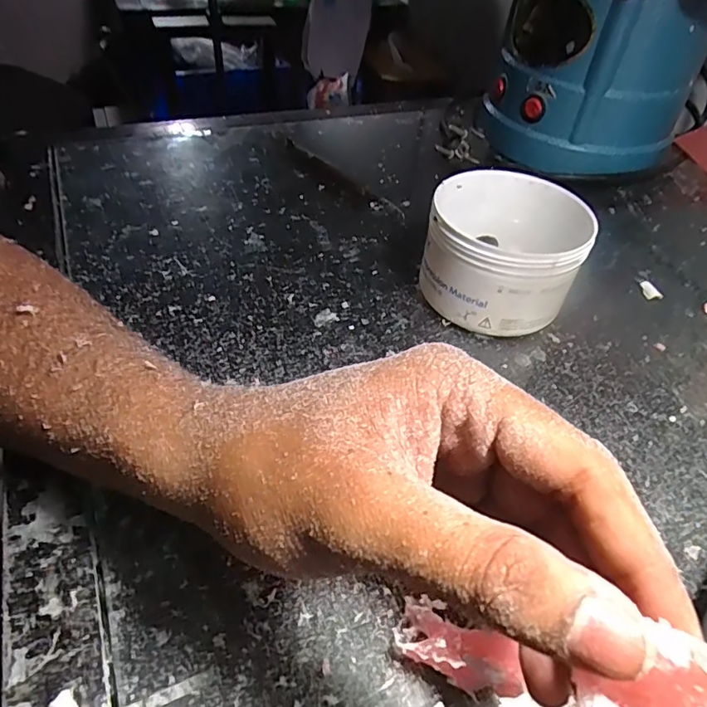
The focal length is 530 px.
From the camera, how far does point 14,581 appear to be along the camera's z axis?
199 millimetres

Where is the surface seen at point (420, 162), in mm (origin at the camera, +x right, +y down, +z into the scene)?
(59, -170, 467)

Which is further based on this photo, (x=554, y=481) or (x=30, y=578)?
(x=30, y=578)

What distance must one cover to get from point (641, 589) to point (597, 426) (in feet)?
0.53

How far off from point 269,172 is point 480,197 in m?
0.19

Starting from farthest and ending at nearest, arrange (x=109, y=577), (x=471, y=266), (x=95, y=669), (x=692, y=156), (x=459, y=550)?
(x=692, y=156) → (x=471, y=266) → (x=109, y=577) → (x=95, y=669) → (x=459, y=550)

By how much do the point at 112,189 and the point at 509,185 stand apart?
293 millimetres

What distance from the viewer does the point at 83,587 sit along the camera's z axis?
0.654ft

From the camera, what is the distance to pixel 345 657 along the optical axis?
0.19m

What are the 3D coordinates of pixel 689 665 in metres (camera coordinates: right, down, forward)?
(0.069, 0.064, 0.108)

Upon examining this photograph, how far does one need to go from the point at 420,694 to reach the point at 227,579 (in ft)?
0.27

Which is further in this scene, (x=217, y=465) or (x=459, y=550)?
(x=217, y=465)

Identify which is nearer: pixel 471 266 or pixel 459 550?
pixel 459 550

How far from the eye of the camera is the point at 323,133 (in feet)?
1.61

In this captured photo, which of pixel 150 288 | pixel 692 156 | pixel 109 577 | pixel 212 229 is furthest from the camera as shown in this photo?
pixel 692 156

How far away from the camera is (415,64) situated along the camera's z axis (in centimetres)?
90.4

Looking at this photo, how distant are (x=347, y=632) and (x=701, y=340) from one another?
280 mm

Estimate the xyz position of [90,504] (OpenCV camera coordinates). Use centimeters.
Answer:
(-11.3, 6.5, 22.5)

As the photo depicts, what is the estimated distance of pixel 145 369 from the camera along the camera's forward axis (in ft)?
0.59

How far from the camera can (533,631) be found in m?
0.11

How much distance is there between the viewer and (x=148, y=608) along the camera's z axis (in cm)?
19.4

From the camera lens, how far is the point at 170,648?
0.607 feet

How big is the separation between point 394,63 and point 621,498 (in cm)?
91.6
